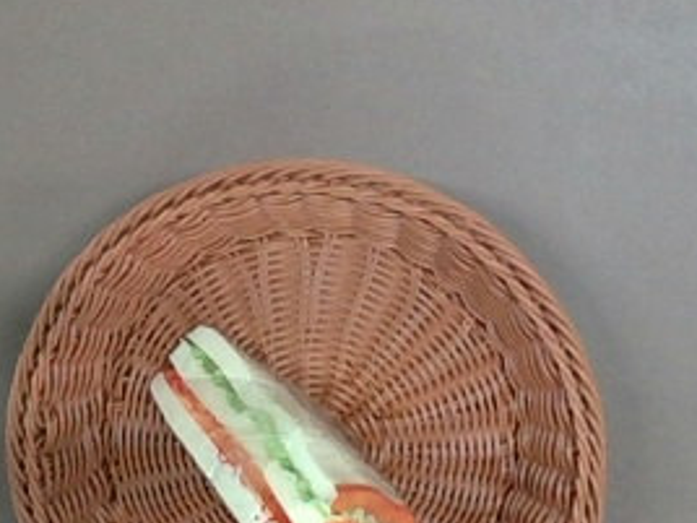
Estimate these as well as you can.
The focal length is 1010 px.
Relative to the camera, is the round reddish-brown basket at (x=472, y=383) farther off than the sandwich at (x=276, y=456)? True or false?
true

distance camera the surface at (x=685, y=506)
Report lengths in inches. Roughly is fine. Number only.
21

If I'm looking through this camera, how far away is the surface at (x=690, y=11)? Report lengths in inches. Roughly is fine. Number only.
20

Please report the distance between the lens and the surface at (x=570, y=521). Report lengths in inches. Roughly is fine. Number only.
19

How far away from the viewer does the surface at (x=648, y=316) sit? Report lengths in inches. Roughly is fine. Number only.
21

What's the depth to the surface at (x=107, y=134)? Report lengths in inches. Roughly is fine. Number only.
21

